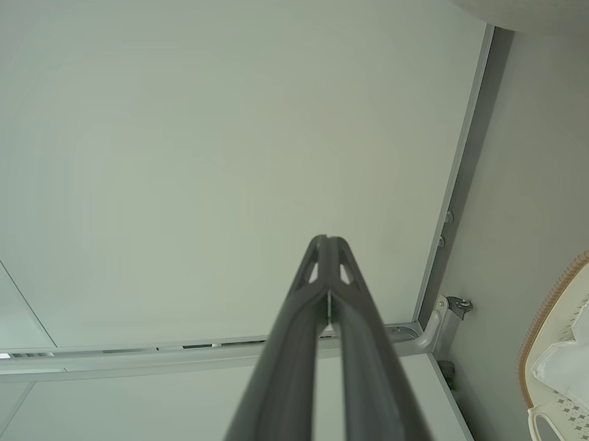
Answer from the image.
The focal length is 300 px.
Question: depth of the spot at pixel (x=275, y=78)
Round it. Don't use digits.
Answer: Sixty-one centimetres

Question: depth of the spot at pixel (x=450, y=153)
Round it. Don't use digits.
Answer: Sixty-nine centimetres

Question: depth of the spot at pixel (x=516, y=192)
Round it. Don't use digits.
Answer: Sixty centimetres

